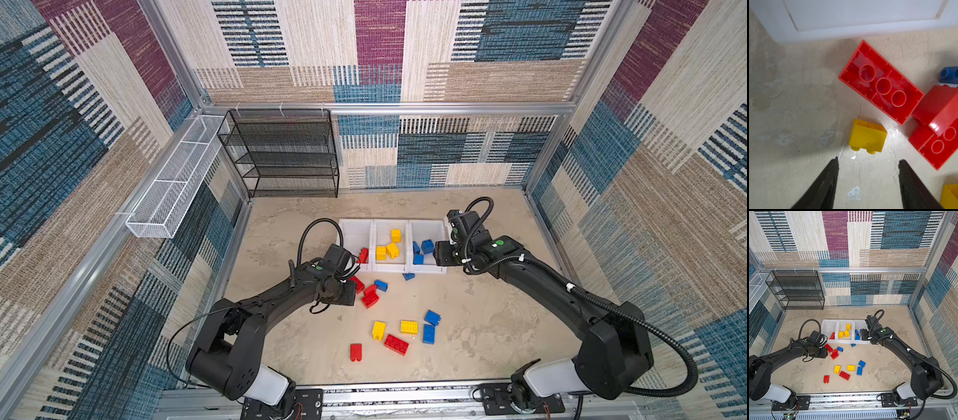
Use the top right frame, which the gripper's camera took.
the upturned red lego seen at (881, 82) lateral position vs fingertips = Right by 1 cm
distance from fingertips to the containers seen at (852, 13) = 10 cm
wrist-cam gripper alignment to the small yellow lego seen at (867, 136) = Left by 0 cm and up by 1 cm
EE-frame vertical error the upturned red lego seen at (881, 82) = Up by 5 cm
